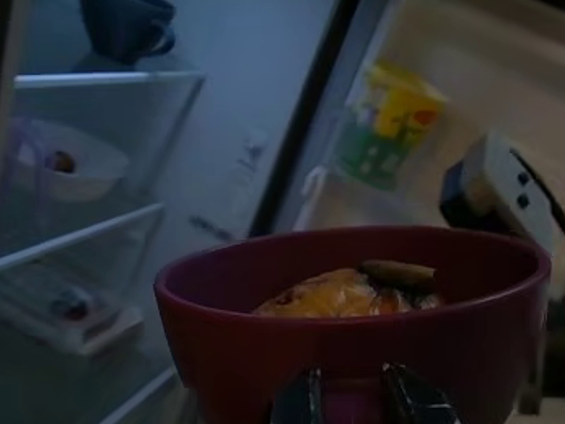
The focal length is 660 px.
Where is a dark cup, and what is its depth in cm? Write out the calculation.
Pixel: (126, 17)
Edge pixels: (80, 7), (173, 42)
Span in the image = sqrt((173 - 80)^2 + (42 - 7)^2) = 99 px
Physical span: about 9.1 cm
Depth = focal length * physical span / span in the image = 660 * 9.1 / 99 = 60.7 cm
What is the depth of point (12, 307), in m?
0.76
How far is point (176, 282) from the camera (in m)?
0.18
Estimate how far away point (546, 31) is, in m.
0.60
